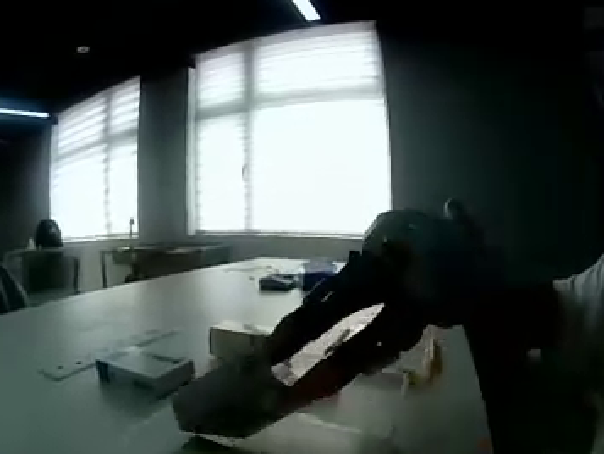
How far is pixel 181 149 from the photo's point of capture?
3259 mm

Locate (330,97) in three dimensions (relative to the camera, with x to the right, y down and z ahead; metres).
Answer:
(0.252, -1.062, 2.788)

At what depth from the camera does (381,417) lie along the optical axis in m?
0.360

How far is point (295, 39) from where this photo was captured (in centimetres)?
288.0

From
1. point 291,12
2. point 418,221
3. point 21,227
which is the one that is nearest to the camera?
point 418,221

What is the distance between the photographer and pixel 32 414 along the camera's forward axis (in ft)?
0.972

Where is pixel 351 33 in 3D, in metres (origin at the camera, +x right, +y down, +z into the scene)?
(0.453, -1.665, 2.711)

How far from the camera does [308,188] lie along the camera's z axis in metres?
2.863

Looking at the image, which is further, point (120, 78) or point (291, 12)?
point (120, 78)

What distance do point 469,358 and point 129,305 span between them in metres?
0.850

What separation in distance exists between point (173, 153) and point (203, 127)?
15.48 inches

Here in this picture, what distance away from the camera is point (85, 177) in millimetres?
3876

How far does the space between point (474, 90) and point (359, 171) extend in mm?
1128

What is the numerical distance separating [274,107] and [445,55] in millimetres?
1474

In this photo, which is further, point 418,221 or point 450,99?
point 450,99

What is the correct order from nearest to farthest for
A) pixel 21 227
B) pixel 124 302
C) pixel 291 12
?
pixel 124 302, pixel 291 12, pixel 21 227

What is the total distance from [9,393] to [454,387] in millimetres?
636

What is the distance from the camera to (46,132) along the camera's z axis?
13.617 ft

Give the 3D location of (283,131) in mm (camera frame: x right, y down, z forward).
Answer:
(-136, -806, 2937)

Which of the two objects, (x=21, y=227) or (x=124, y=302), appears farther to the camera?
(x=21, y=227)

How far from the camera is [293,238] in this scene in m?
2.856

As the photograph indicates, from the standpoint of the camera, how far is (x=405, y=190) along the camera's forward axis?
8.305ft

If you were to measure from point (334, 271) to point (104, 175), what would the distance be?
3.540 meters
